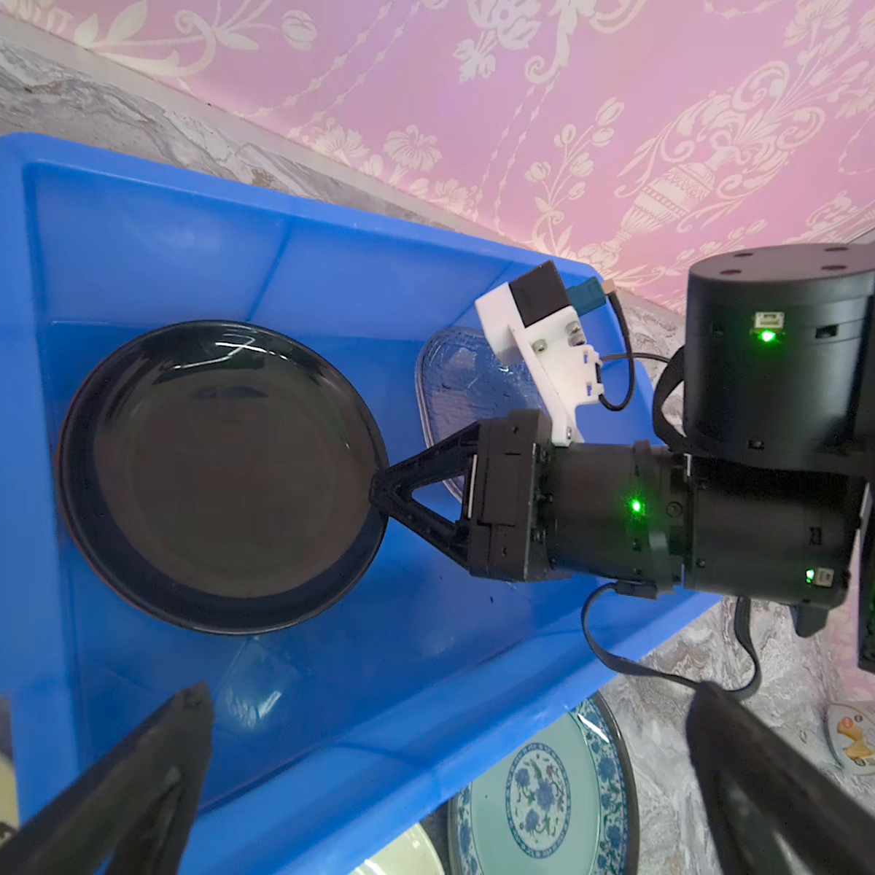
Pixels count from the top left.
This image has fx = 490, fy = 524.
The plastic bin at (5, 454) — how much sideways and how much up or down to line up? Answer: Approximately 0.121 m left and 0.021 m up.
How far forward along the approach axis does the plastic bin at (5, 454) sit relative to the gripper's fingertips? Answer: The plastic bin at (5, 454) is 0.058 m ahead.
